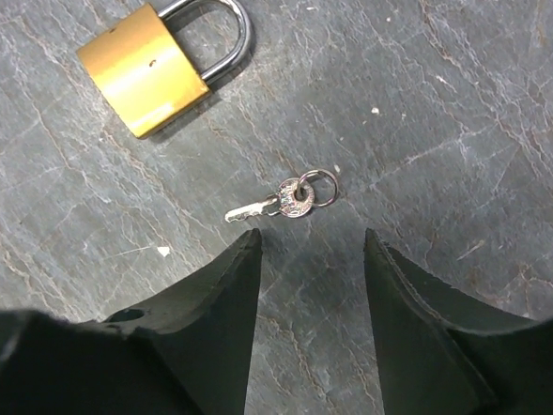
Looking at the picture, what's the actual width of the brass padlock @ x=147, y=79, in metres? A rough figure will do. Close to 0.04m.
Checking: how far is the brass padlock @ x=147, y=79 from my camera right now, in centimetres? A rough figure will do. Depth: 14cm.
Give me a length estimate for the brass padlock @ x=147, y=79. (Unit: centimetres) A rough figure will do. Roughly 6cm.
